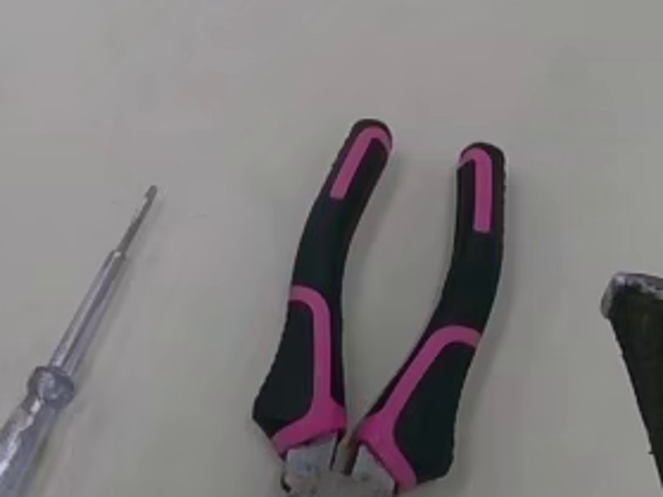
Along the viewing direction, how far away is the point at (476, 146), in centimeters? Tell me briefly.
The distance between the lens and the point at (476, 146) is 26.2 cm.
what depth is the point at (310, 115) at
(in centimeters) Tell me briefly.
In this image, the depth of the point at (310, 115) is roughly 28.1 cm.
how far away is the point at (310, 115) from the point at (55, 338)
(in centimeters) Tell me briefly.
The real-world distance between the point at (55, 338) and the point at (310, 115) is approximately 10.0 cm.
